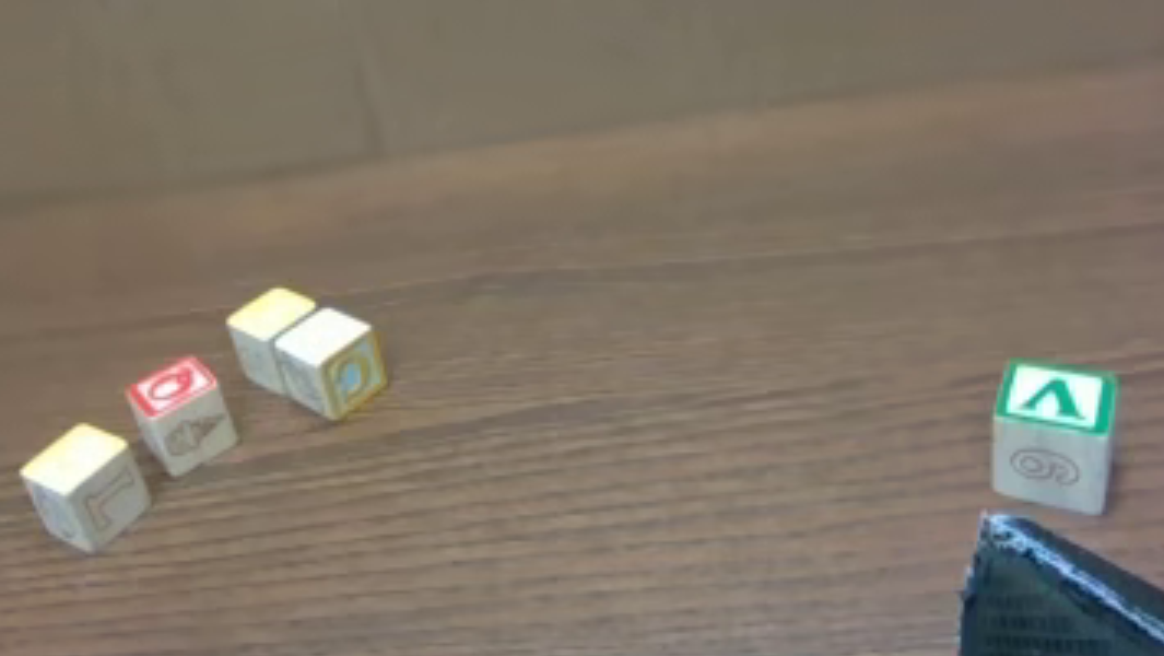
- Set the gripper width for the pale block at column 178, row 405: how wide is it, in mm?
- about 33 millimetres
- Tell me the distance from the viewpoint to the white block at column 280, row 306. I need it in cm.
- about 45.9 centimetres
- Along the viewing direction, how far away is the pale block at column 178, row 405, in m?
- about 0.410 metres
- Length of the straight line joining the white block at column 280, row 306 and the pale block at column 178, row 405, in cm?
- about 6.7 centimetres
